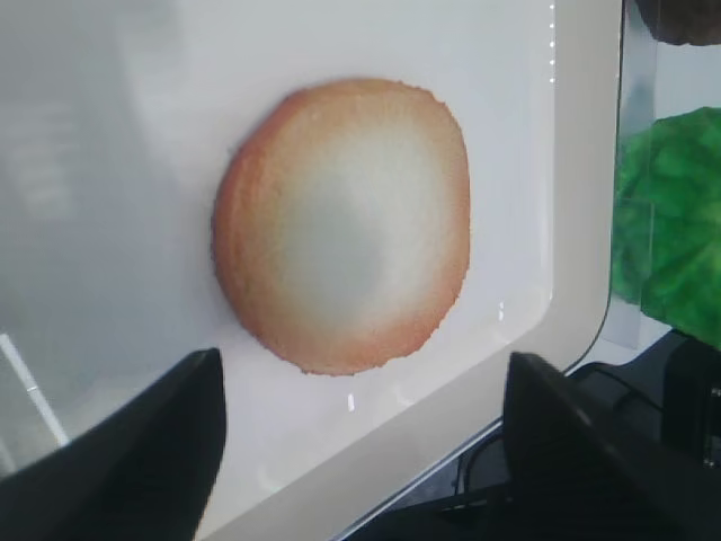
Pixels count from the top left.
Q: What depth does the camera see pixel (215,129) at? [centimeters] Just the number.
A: 15.3
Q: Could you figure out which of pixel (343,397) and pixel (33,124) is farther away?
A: pixel (343,397)
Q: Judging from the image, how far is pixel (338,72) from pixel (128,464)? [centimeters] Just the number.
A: 12.8
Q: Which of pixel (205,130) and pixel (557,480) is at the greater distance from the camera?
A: pixel (205,130)
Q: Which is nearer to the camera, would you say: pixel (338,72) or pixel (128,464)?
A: pixel (128,464)
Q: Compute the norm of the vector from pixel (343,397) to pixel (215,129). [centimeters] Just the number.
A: 10.9
